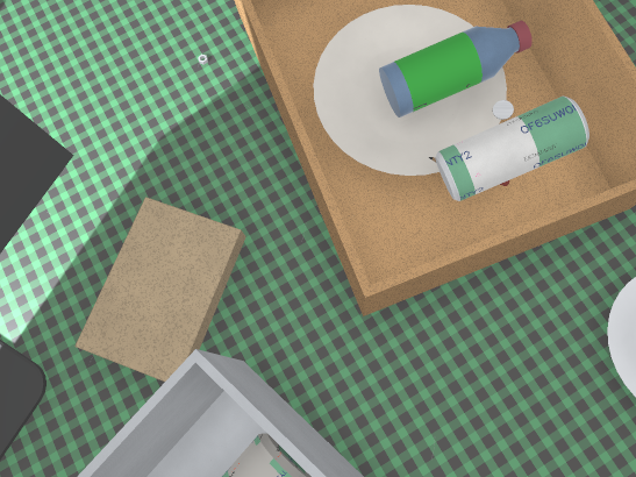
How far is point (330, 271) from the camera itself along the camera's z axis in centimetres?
57.1

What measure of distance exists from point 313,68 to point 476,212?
24.7 cm

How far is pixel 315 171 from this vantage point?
47.3cm

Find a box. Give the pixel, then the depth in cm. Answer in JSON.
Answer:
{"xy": [162, 290], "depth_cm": 54.8}

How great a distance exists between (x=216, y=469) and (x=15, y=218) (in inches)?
11.76

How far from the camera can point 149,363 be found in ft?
1.741

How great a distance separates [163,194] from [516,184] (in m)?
0.381

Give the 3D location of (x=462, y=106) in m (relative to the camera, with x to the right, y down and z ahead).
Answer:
(0.159, -0.146, 0.602)

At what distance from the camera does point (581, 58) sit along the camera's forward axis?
53.5 cm

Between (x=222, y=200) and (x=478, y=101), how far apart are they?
0.980 feet

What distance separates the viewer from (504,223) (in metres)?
0.569

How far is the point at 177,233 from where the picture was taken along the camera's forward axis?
56.3 centimetres

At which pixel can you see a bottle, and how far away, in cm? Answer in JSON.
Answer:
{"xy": [451, 65], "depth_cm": 55.1}

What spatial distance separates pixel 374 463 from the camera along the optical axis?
0.521 metres

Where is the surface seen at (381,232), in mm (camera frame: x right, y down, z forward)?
(67, -7, 576)

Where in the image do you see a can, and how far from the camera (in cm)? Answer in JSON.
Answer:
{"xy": [513, 148], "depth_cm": 50.0}

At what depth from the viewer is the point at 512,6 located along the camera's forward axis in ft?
2.042
